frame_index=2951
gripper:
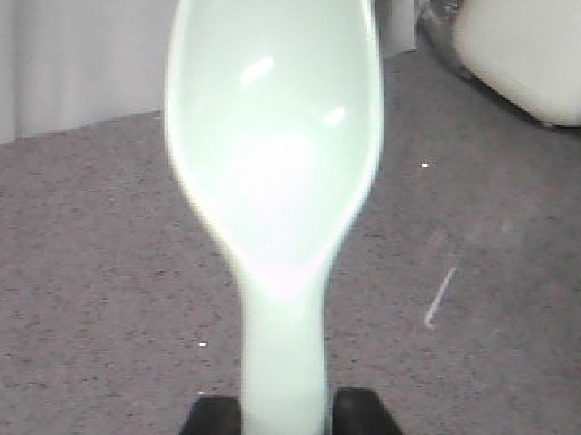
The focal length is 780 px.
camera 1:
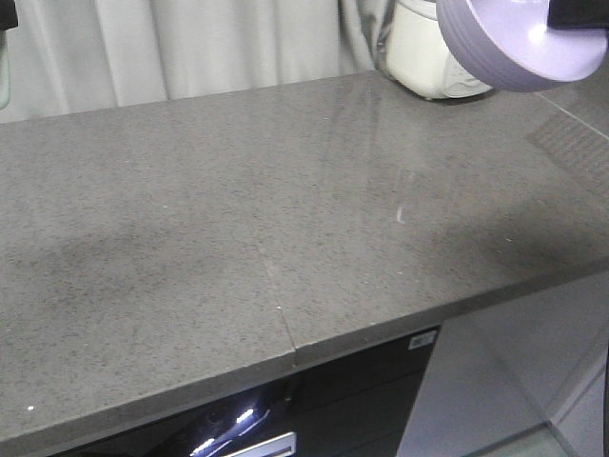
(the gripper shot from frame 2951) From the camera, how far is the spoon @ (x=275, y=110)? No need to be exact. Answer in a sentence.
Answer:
The spoon @ (x=275, y=110) sits 6 inches from the camera.
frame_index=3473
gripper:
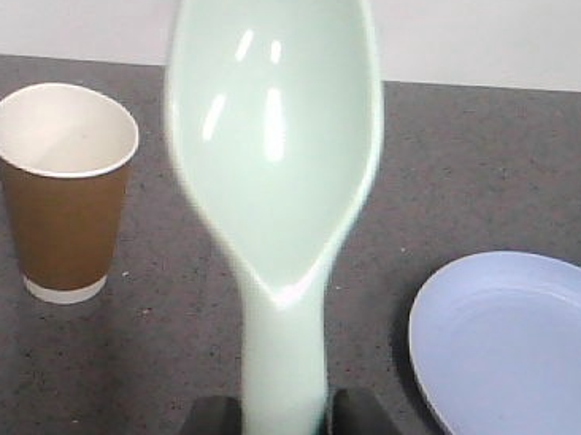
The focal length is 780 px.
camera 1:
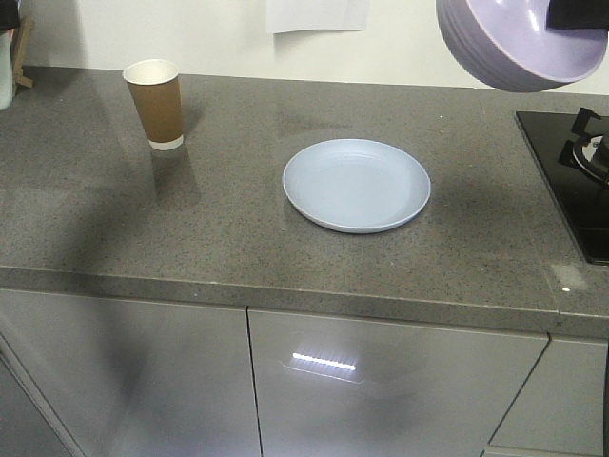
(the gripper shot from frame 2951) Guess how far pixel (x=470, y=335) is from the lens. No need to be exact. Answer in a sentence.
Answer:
Pixel (x=470, y=335) has a depth from the camera of 23 inches.
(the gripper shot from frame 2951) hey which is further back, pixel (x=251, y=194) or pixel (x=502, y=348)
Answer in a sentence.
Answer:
Of pixel (x=251, y=194) and pixel (x=502, y=348), the one with the larger depth is pixel (x=502, y=348).
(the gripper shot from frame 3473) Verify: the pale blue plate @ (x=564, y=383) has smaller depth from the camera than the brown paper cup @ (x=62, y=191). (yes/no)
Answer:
No
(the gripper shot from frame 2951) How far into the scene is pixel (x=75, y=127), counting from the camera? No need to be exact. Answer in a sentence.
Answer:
Looking through the camera, pixel (x=75, y=127) is about 27 inches away.
